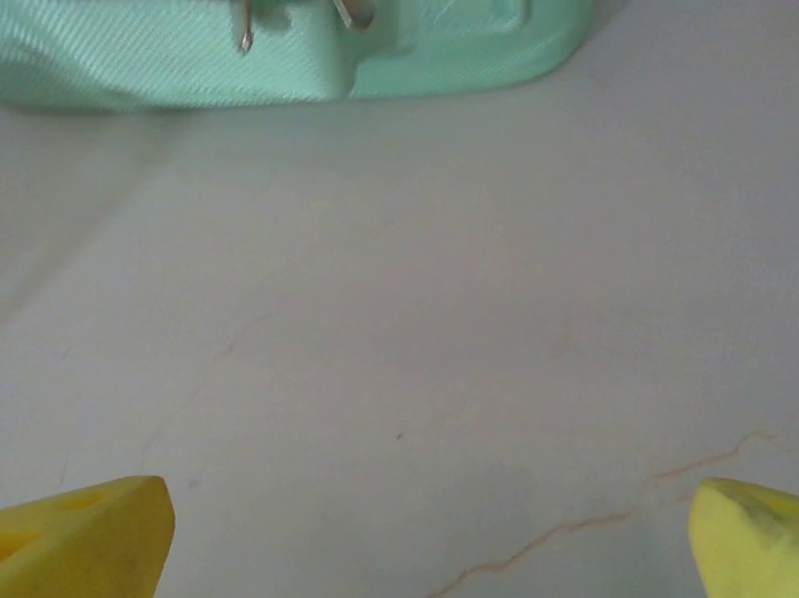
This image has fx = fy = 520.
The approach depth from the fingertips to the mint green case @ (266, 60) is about 94 millimetres.
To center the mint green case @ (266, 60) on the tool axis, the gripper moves 46 millimetres left and 72 millimetres up.
